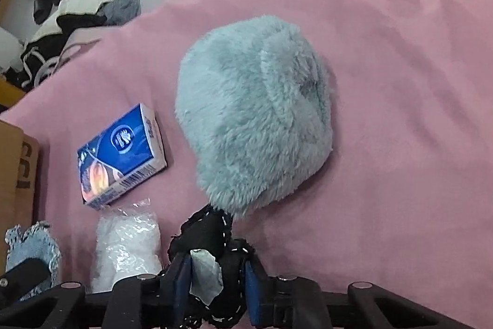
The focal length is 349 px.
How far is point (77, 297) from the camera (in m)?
0.082
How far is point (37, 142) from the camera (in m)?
0.321
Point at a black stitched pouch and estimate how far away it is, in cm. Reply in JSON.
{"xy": [210, 243], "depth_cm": 13.5}
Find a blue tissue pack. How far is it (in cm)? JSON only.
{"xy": [120, 154], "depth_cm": 23.7}
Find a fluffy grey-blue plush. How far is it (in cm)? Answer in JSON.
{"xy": [255, 117], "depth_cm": 14.3}
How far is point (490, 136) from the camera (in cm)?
13.2
